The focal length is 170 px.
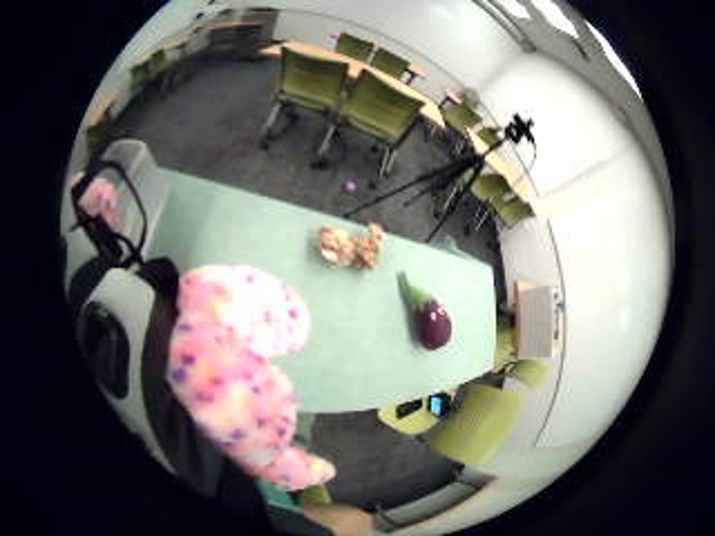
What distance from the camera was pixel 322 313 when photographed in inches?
13.17

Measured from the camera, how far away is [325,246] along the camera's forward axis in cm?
33.5

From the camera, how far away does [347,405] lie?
29.7 centimetres

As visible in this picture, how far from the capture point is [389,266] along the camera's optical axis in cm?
43.8

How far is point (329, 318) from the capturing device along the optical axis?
0.34 meters

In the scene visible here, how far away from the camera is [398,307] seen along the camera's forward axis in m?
0.41

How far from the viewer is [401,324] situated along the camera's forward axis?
0.40m

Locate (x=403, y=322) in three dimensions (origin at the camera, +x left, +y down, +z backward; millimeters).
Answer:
(-103, 165, -406)

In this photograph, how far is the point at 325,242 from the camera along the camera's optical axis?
0.33m

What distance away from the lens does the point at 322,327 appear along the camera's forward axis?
1.072 feet
